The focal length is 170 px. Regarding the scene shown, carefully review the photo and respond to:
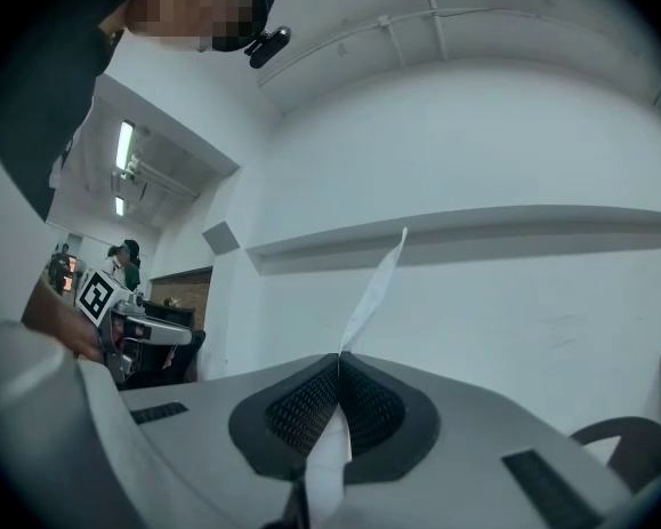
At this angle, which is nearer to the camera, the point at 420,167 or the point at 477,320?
the point at 477,320

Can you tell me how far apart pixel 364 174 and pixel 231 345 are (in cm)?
123.3

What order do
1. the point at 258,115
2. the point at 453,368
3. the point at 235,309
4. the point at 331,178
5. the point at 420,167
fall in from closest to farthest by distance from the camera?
1. the point at 453,368
2. the point at 420,167
3. the point at 331,178
4. the point at 235,309
5. the point at 258,115

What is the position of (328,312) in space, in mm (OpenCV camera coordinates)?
(-12, 242, 852)

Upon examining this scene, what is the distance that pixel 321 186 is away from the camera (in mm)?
902

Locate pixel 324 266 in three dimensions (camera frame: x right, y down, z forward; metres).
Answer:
(-0.031, 0.012, 0.938)

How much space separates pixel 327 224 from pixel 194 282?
2.095m

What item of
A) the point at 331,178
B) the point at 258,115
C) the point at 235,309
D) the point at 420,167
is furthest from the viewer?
the point at 258,115

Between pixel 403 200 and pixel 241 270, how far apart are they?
3.384ft

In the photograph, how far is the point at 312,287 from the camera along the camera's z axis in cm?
94.3

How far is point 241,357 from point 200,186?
3161mm

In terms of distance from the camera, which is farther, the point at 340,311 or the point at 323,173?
the point at 323,173

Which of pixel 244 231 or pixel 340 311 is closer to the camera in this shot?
pixel 340 311

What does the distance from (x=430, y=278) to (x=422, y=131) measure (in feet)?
2.394

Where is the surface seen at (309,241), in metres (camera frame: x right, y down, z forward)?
(-0.111, -0.123, 0.925)

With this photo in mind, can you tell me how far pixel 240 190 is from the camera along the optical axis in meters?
1.115

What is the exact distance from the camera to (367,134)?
0.862 meters

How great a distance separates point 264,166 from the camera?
4.319ft

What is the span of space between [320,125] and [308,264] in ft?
3.620

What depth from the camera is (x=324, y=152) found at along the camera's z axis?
991mm

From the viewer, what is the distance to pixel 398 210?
25.02 inches

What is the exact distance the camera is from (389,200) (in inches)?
26.34

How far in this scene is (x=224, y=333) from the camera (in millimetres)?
957
